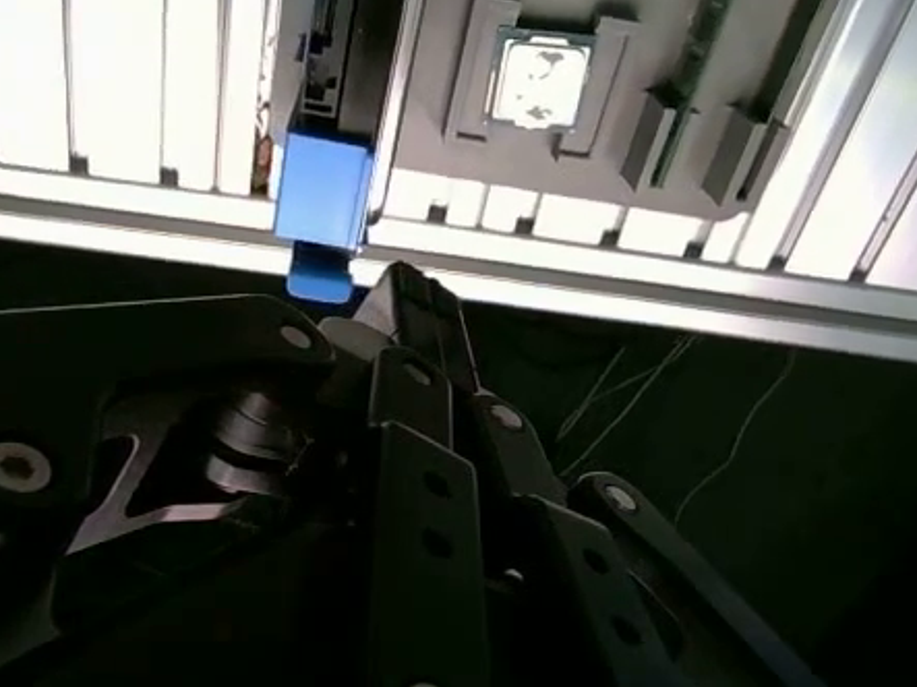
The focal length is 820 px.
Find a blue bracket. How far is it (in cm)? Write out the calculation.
Position in the image: (328, 174)
Endpoints: (308, 298), (331, 140)
Apparent size = sqrt((331 - 308)**2 + (298 - 140)**2) = 160 px
True size ~ 3.9 cm
Depth = focal length * true size / apparent size = 820 * 3.9 / 160 = 20.0 cm
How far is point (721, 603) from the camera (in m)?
0.107
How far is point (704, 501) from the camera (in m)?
1.585
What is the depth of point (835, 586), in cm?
172.5
